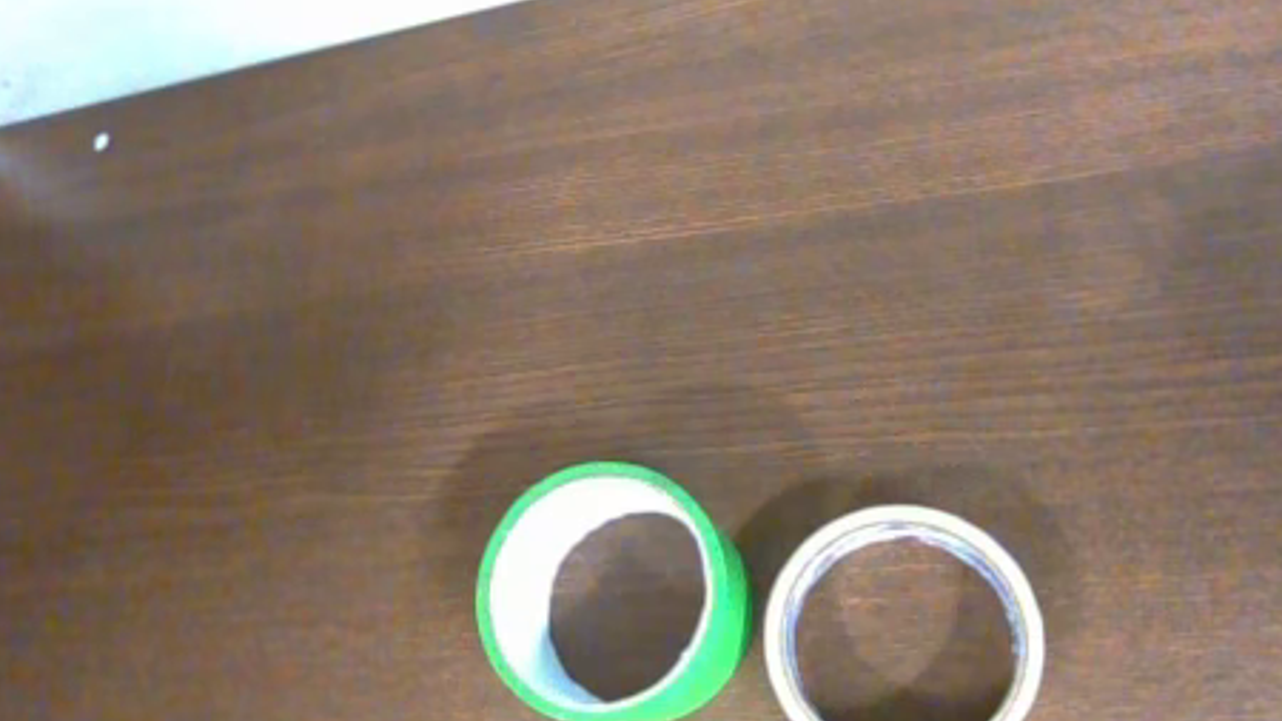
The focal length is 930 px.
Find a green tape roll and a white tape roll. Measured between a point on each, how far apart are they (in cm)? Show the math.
Green tape roll: at (593, 494), depth ~ 34.5 cm
White tape roll: at (878, 525), depth ~ 32.7 cm
Difference across the image ~ 10.2 cm
Depth difference = 34.5 - 32.7 = 1.8 cm
Distance = sqrt(difference across the image**2 + depth difference**2) = sqrt(10.2**2 + 1.8**2) = 10.4 cm
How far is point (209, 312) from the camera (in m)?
0.47
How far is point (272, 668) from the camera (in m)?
0.40
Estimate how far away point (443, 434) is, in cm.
41.1
